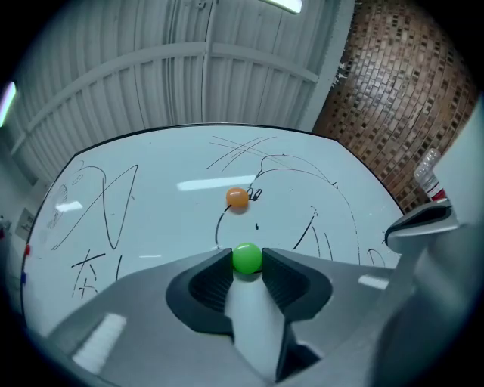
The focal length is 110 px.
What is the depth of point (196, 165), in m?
0.186
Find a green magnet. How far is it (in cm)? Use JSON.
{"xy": [247, 258], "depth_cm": 11.0}
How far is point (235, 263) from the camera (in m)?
0.110
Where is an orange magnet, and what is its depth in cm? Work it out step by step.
Pixel: (236, 198)
Endpoints: (226, 198), (248, 198)
Span in the image = 248 - 226 = 22 px
Physical span: about 2.8 cm
Distance from the camera = focal length * physical span / span in the image = 110 * 2.8 / 22 = 14.0 cm
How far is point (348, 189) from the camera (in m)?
0.217
